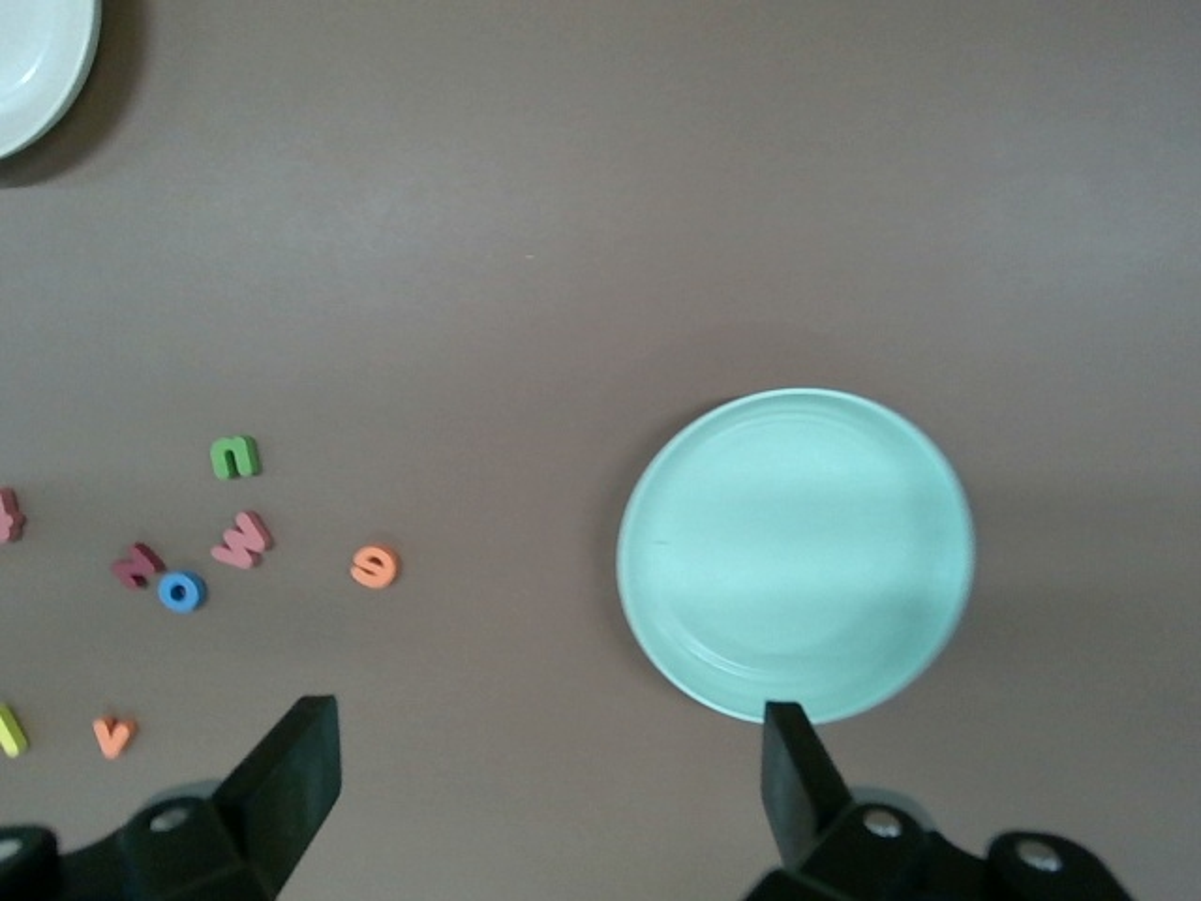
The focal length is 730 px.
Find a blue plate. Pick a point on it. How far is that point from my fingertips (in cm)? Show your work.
Where the fingertips would meet: at (557, 718), depth ≈ 16.4 cm
Blue plate: at (794, 545), depth ≈ 43.0 cm
Forward = object depth − fingertip depth = 43.0 − 16.4 = 26.6 cm
Right of the fingertips ≈ 12.3 cm
Down from the fingertips ≈ -0.5 cm
Distance = √(forward² + right² + down²) = √(26.6² + 12.3² + (-0.5)²) = 29.3 cm
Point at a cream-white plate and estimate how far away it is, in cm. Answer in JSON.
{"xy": [47, 36], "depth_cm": 39.4}
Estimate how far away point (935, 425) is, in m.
0.421
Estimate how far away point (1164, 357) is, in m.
0.409
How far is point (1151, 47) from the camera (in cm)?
38.2
